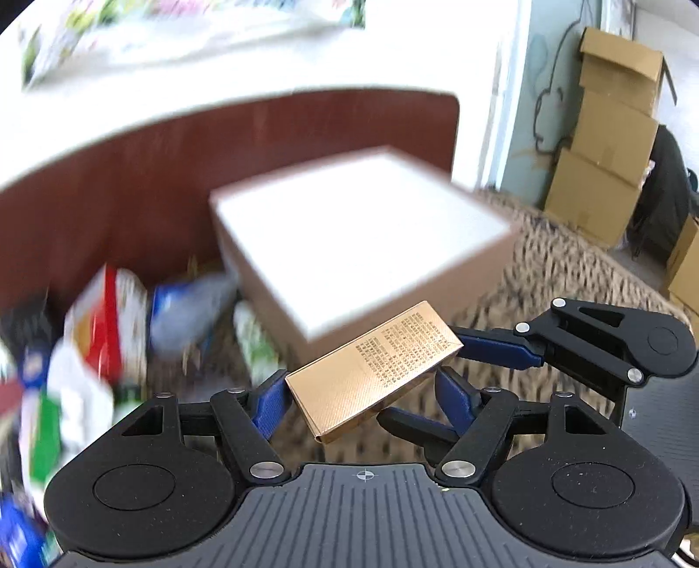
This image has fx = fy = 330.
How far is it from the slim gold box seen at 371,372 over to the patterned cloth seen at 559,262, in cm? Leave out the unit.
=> 53.2
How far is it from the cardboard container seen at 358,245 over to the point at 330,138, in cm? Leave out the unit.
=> 23.0
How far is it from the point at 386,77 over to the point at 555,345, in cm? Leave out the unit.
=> 52.8
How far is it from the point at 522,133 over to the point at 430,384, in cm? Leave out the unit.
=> 87.9
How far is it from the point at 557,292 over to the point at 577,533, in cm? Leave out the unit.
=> 49.8
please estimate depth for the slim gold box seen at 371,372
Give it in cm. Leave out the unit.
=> 12.6
